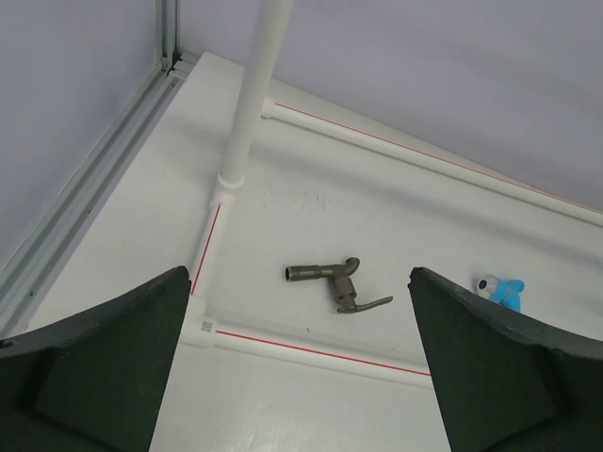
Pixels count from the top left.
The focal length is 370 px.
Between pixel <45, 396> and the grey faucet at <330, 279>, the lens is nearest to pixel <45, 396>.
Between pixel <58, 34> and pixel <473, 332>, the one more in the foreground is pixel <473, 332>.
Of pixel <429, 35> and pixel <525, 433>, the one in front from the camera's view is pixel <525, 433>.
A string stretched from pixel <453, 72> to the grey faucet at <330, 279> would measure 0.39 m.
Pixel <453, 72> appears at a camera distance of 0.59 m.
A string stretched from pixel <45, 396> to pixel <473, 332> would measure 0.10 m.
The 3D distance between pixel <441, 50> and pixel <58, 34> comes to 0.51 m.
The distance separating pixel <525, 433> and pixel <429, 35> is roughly 0.60 m.
